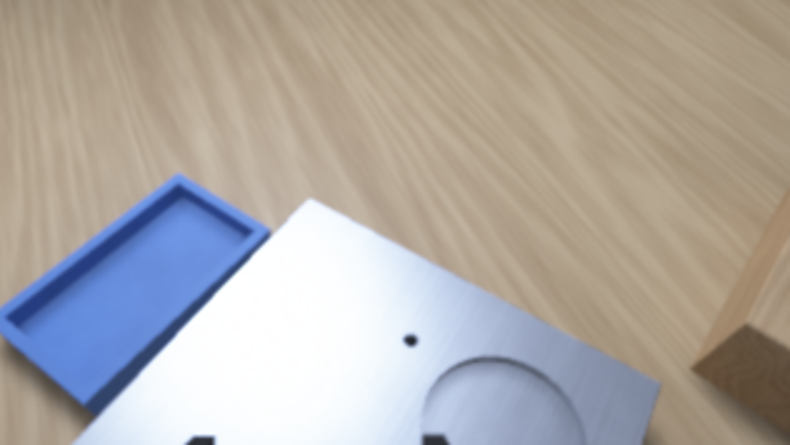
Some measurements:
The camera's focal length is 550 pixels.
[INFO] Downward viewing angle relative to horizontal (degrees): 49
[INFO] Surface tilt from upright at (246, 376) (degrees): 90
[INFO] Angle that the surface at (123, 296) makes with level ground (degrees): 0
